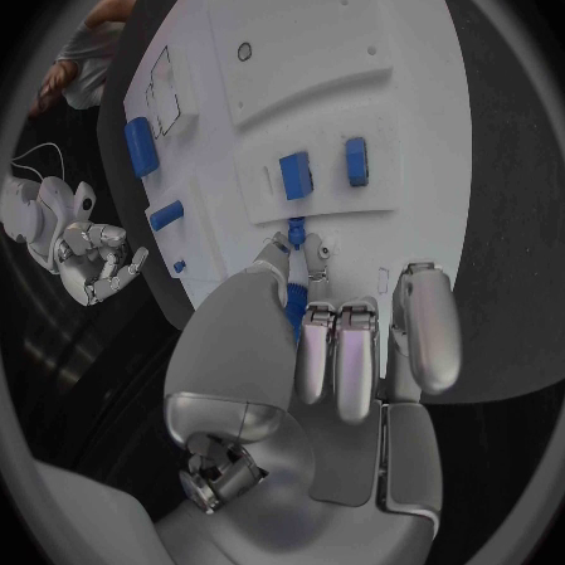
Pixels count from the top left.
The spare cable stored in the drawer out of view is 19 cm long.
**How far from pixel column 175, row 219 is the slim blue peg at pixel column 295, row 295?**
approx. 140 millimeters

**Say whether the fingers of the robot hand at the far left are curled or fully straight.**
The fingers of the robot hand at the far left are curled.

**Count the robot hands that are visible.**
Two robot hands.

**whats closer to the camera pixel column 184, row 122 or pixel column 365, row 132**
pixel column 365, row 132

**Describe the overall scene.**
A metallic robot hand reaches over a white work surface, holding a blue object between its fingertips. Several blue pieces lie on the white boards, and a second robot hand is visible at the left. Part of a person can be seen in the top left corner against a dark floor.

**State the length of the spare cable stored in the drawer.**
19 cm

